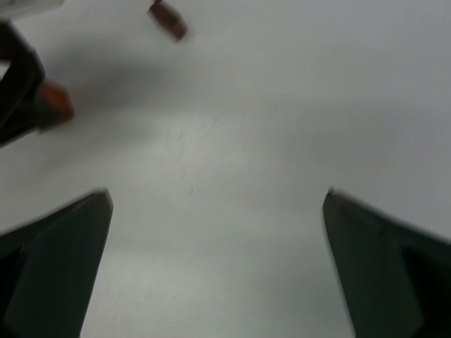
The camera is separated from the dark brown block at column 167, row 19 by 12.5 inches.
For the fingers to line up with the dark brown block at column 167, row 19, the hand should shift 1.7 inches to the left.
